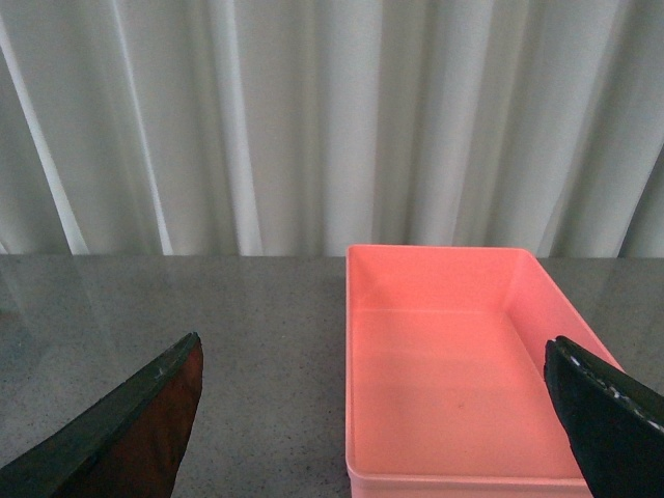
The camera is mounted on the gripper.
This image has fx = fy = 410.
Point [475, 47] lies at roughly 553 millimeters from the camera.
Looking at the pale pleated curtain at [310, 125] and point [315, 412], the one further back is the pale pleated curtain at [310, 125].
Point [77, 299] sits 623 millimeters from the camera.
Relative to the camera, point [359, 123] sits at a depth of 629 millimeters.
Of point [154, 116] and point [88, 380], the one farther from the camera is point [154, 116].
